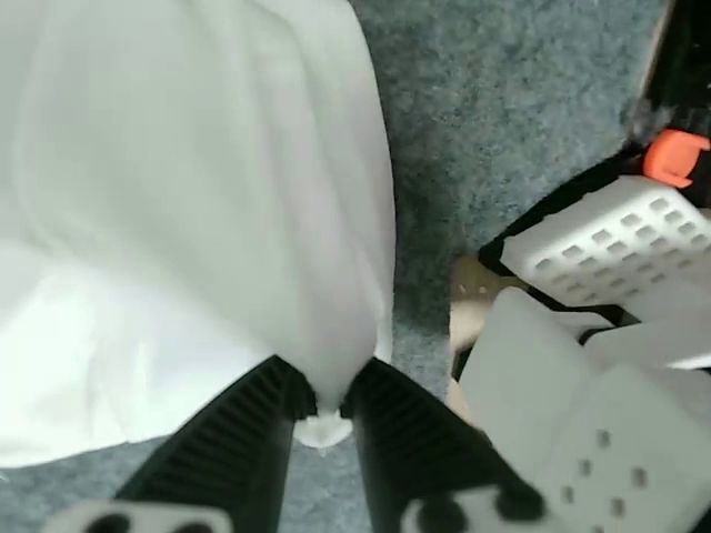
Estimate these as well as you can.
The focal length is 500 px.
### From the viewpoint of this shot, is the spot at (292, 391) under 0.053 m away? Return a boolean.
False

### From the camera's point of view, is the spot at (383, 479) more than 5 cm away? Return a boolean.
True

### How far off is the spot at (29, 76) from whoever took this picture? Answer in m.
0.109 m.

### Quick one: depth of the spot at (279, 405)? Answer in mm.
107 mm.

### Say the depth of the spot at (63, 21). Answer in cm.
10.5 cm.

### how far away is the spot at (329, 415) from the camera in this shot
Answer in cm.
12.7 cm.

